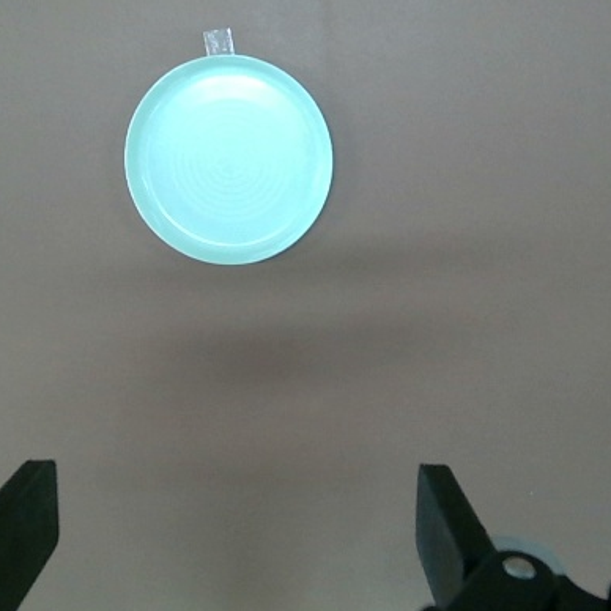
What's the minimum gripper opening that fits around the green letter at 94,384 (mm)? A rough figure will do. I can't answer that: there isn't a green letter in the photo.
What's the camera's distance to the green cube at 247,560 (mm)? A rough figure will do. I don't see any green cube in this image.
Locate a pale green plate with one point. 229,162
